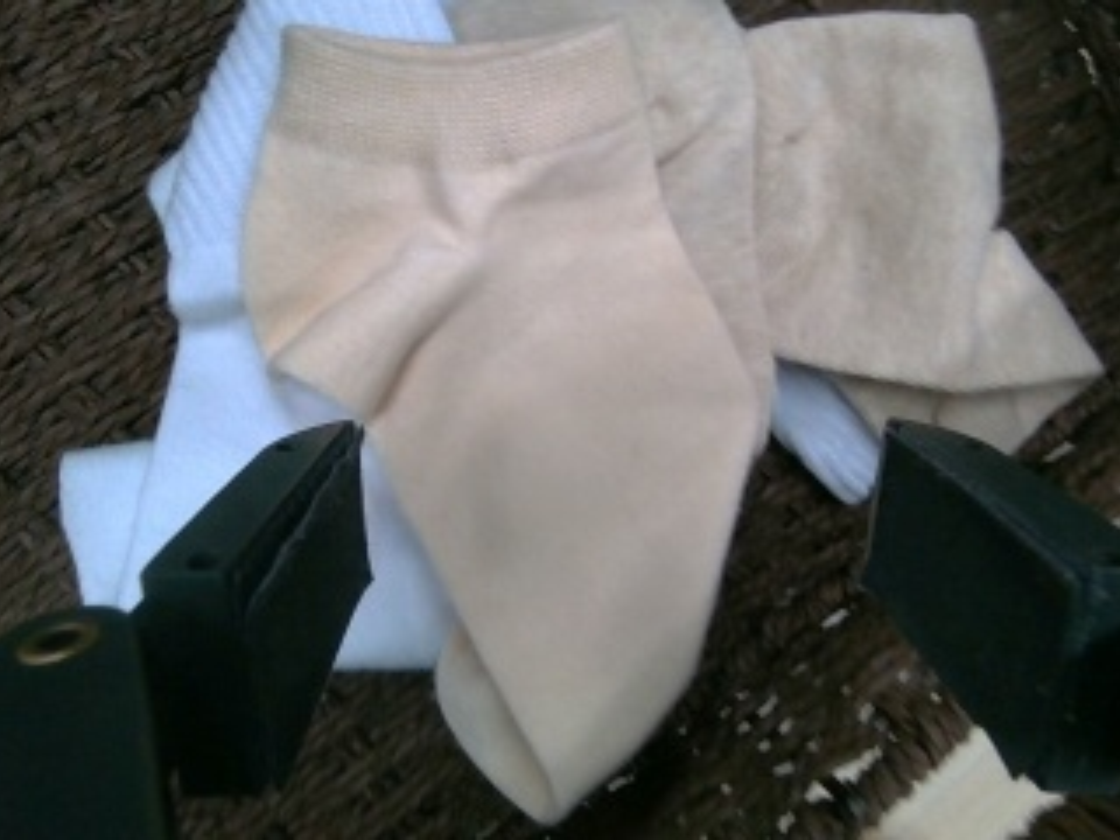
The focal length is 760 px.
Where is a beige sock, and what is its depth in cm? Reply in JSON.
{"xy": [477, 292], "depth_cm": 15.1}
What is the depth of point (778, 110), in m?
0.17
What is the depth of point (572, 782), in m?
0.14
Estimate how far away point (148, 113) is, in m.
0.17
